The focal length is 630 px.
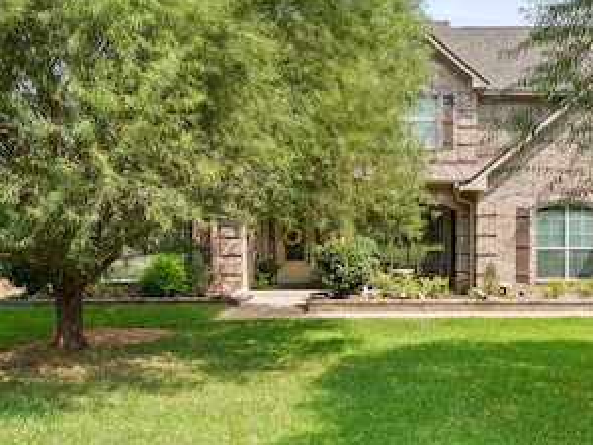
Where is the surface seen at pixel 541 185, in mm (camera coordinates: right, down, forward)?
(6439, -982, 15694)

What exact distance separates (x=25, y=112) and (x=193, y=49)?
5.57ft

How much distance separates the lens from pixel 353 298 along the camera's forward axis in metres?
15.1

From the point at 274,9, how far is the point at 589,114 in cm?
417

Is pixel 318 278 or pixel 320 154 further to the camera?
pixel 318 278

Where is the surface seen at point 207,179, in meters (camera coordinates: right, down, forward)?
(-0.92, -0.46, 6.95)

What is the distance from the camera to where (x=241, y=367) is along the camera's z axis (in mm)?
9241

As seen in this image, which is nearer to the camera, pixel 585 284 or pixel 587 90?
pixel 587 90

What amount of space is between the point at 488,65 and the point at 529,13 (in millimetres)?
12555

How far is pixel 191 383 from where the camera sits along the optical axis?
27.5 feet

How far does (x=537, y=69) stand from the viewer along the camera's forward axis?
6419 millimetres

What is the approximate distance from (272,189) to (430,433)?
4019 millimetres

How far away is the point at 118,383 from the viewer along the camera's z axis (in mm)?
8550

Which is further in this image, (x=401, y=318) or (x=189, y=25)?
(x=401, y=318)

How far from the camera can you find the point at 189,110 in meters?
7.17

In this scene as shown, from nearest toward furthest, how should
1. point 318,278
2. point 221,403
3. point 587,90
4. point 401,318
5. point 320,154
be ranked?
point 587,90 < point 221,403 < point 320,154 < point 401,318 < point 318,278

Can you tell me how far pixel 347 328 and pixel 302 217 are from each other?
125 inches

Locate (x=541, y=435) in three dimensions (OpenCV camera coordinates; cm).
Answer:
(230, 200, 557)

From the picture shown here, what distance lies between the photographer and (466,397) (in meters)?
7.00

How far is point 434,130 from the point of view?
17.1 metres

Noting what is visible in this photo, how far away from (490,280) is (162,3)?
11.5 m

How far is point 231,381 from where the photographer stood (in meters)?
8.38

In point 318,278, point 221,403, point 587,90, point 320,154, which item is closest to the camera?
point 587,90
